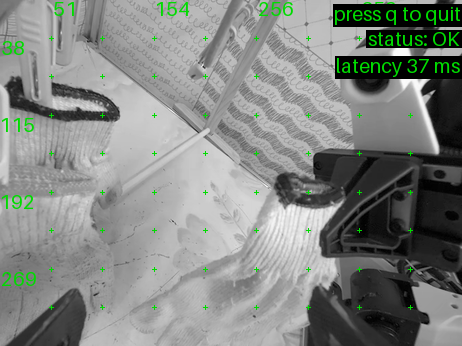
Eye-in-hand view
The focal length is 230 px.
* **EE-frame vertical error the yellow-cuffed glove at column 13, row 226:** up by 0.7 cm
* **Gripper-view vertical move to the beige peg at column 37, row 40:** up
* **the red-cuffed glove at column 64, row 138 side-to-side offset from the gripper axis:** left by 9.4 cm
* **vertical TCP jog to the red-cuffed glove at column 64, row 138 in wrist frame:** up by 3.3 cm
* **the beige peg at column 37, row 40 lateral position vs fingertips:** left by 8.3 cm
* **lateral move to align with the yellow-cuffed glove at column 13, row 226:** left by 9.8 cm
